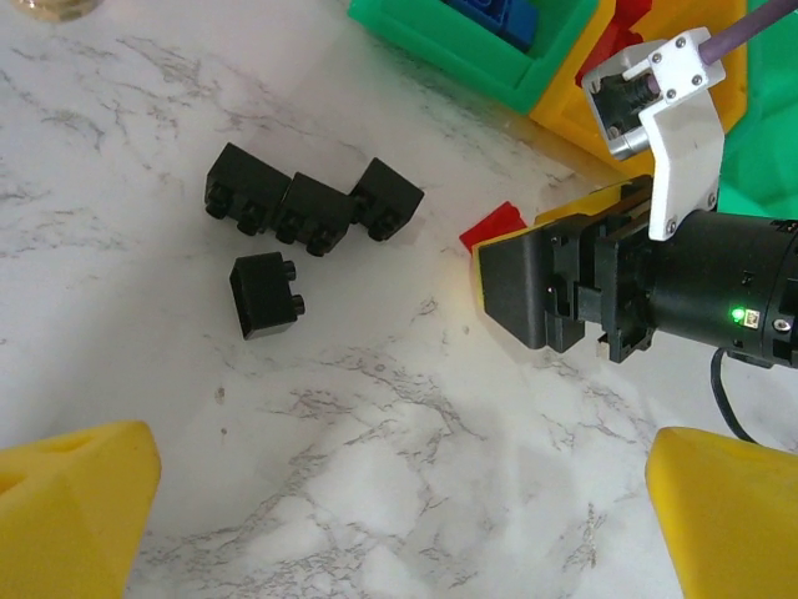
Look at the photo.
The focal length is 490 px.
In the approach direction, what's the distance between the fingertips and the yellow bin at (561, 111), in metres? 0.24 m
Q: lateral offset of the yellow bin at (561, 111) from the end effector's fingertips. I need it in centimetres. right by 9 cm
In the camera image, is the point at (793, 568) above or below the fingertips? below
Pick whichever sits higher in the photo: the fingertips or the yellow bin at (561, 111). the yellow bin at (561, 111)
